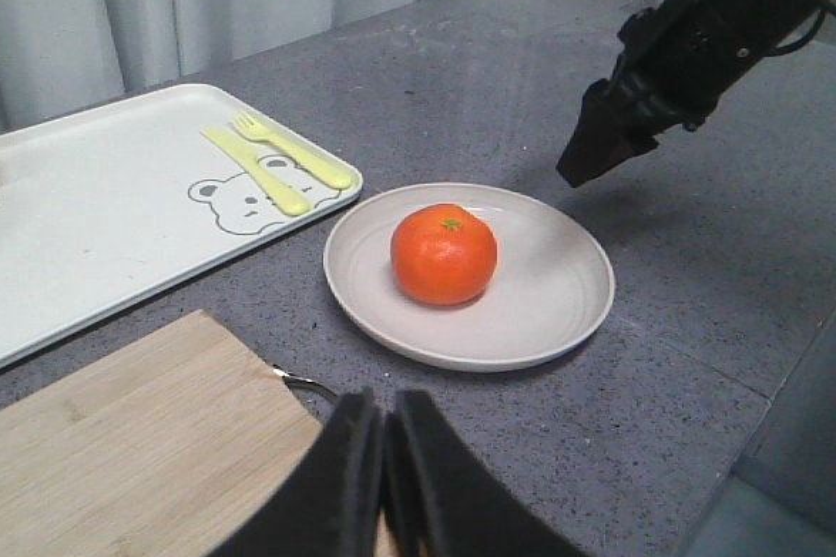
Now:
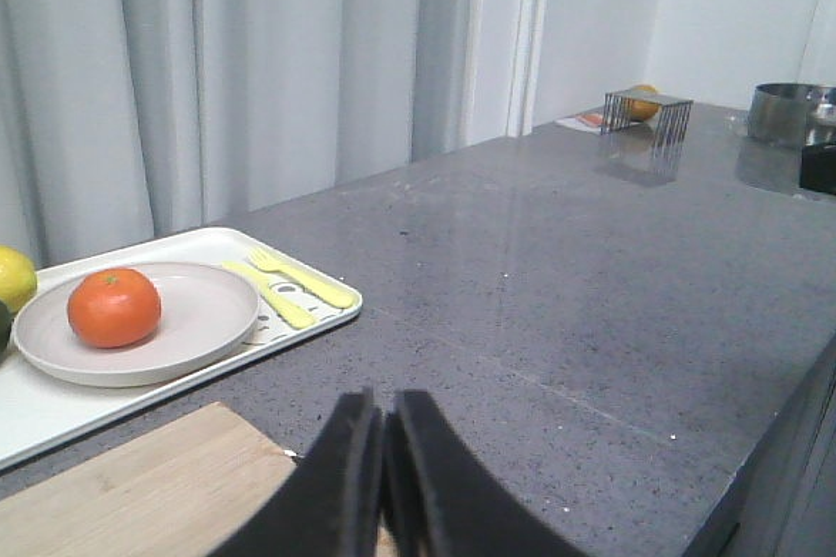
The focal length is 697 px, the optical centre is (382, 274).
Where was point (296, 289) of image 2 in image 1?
[288, 164]
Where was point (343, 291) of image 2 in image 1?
[341, 168]
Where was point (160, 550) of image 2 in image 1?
[137, 496]
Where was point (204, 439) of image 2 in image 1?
[185, 357]
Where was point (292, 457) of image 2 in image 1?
[284, 379]
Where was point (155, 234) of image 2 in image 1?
[126, 90]
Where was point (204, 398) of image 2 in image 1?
[185, 299]
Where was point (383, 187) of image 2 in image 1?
[386, 32]
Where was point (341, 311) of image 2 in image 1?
[338, 193]
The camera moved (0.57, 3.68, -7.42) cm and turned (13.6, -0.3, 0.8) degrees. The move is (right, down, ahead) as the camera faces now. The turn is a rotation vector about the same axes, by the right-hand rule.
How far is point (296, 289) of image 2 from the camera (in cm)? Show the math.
Match in image 1: (288, 164)
Lens distortion: small
Corrected for the turn = (288, 164) rotated by (-13.6, 0.3, -0.8) degrees = (292, 332)
Shift in y = 332 - 289 = 43 px
Pixels from centre = 332 - 274 = 58 px
Depth = (focal length · move down - pixels from centre · move ahead) / shift = (697 · 3.68 - 58 · (-7.42)) / 43 = (2564.96 - (-430.36)) / 43 = 2995.32 / 43 = 69.7 cm
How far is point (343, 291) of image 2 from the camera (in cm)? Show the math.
Match in image 1: (341, 168)
Lens distortion: small
Corrected for the turn = (341, 168) rotated by (-13.6, 0.3, -0.8) degrees = (345, 335)
Shift in y = 335 - 291 = 44 px
Pixels from centre = 335 - 274 = 61 px
Depth = (focal length · move down - pixels from centre · move ahead) / shift = (697 · 3.68 - 61 · (-7.42)) / 44 = (2564.96 - (-452.62)) / 44 = 3017.58 / 44 = 68.6 cm
